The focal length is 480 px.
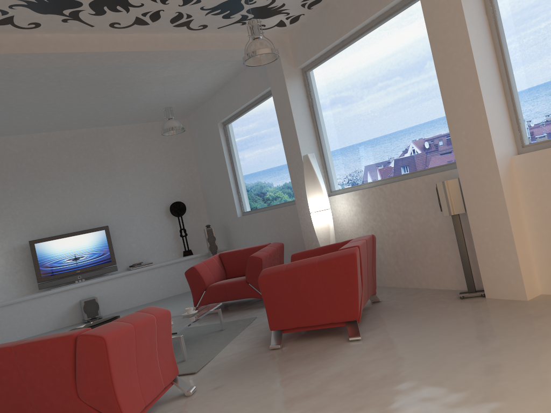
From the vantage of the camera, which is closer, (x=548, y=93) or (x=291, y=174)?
(x=548, y=93)

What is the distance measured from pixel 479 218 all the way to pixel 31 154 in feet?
25.5

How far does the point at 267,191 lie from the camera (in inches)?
318

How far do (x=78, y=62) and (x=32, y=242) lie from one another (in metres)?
4.20

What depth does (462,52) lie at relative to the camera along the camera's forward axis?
4059mm

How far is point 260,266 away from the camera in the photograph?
602 centimetres

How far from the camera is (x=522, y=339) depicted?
10.4 ft

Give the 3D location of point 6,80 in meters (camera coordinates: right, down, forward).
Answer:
(-3.40, -1.59, 6.03)

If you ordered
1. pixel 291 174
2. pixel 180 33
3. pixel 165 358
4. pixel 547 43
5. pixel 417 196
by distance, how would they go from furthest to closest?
pixel 291 174
pixel 180 33
pixel 417 196
pixel 547 43
pixel 165 358

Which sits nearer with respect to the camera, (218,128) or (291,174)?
(291,174)

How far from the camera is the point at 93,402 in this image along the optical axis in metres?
2.77

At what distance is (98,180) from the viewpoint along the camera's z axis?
9230 millimetres

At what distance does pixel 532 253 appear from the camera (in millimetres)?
4059

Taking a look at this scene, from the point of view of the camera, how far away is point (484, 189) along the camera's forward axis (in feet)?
13.5

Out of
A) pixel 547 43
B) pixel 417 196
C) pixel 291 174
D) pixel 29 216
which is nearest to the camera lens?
pixel 547 43

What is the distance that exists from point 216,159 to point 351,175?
387 cm

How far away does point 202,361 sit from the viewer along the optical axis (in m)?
4.21

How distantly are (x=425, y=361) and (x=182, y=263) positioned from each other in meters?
6.71

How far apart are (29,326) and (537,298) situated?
24.5 feet

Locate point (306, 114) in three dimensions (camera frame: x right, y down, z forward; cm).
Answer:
(43, -125, 652)

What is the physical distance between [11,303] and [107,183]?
275 centimetres

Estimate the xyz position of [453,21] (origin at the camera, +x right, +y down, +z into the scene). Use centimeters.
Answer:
(152, -158, 408)

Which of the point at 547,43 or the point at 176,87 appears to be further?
the point at 176,87
